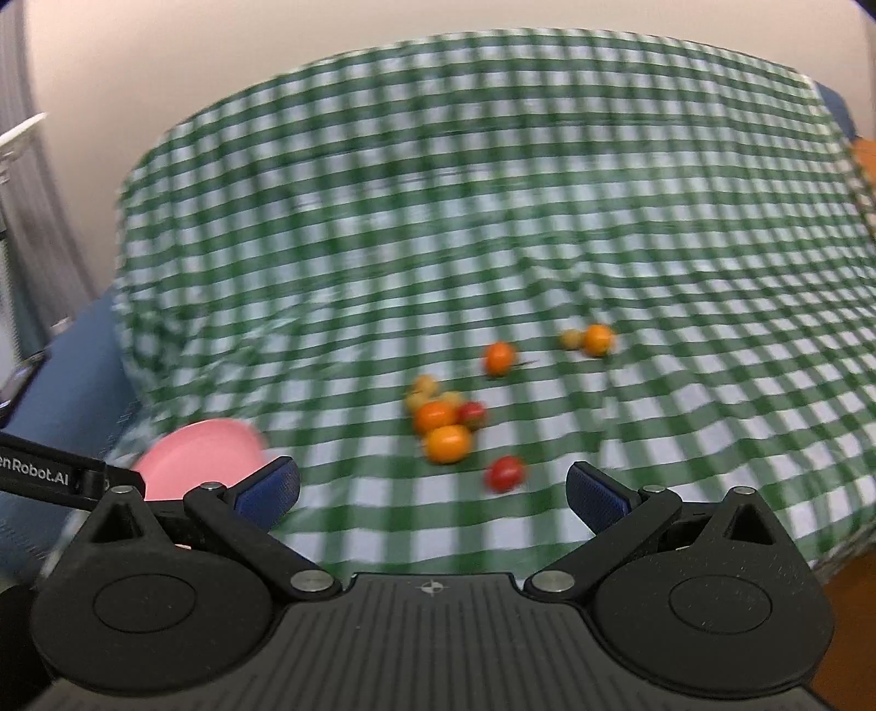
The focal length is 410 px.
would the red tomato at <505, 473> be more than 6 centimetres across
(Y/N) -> N
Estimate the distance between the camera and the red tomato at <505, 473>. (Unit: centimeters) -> Around 38.2 centimetres
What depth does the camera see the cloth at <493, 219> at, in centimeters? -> Around 69.1 centimetres
